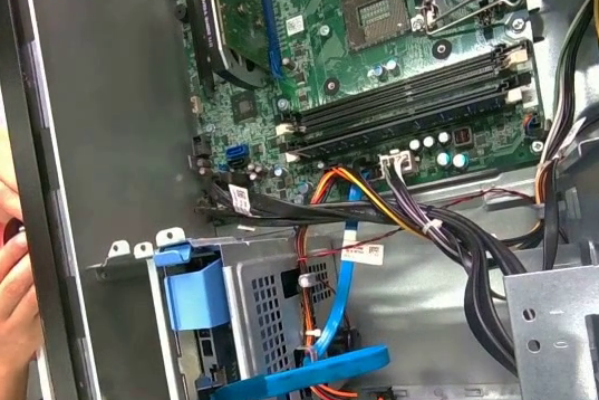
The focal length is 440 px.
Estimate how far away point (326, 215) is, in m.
0.263
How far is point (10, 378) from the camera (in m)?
0.515
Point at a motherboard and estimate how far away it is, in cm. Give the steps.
Location: (314, 77)
Opposite edges: (192, 94), (538, 94)
Size in pixels = 538 − 192 = 346 px
Real size ≈ 25.5 cm
Distance = focal length × real size / size in pixels = 440 × 25.5 / 346 = 32.4 cm
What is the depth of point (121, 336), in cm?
25.6
